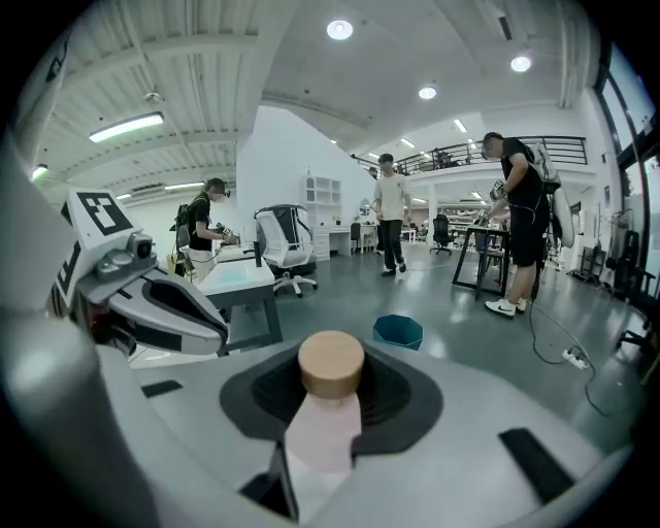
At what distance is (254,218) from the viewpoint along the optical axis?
2312 mm

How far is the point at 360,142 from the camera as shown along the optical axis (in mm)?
7139

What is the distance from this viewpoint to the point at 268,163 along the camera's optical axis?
2673mm

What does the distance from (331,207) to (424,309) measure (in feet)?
10.60

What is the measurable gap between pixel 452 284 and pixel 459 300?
0.48 m

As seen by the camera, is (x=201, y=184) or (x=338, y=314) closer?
(x=338, y=314)

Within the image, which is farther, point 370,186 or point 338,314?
point 370,186

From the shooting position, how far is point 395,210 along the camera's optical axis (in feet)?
7.06

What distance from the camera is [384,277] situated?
2293 millimetres

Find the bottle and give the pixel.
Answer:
[331,366]

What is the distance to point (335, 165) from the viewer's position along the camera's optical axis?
3.81 m

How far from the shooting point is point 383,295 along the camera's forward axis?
1701 millimetres

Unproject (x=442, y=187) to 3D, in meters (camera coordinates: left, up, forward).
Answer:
(-4.343, 2.976, 4.983)

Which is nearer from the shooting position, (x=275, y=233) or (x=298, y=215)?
(x=275, y=233)

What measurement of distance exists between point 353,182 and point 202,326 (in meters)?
4.84

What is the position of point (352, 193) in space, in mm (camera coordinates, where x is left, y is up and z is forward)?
(-589, 2012, 4243)

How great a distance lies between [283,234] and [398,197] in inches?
67.70

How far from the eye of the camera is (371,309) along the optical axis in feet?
4.63
